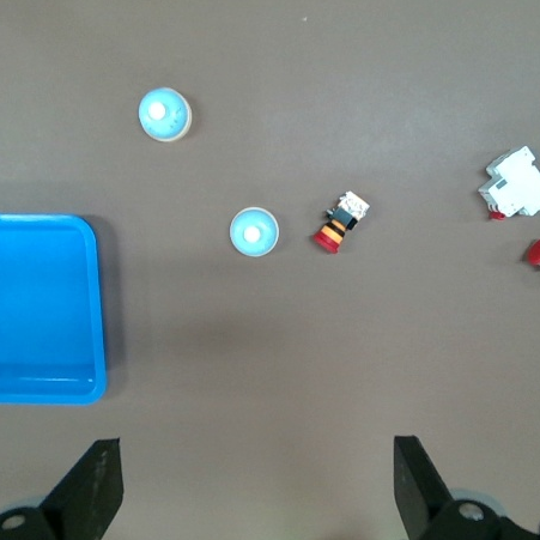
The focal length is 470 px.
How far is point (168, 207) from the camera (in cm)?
61.6
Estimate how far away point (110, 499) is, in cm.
14.0
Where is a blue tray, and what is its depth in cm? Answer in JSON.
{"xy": [1, 299], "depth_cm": 64.4}
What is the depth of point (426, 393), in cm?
65.2
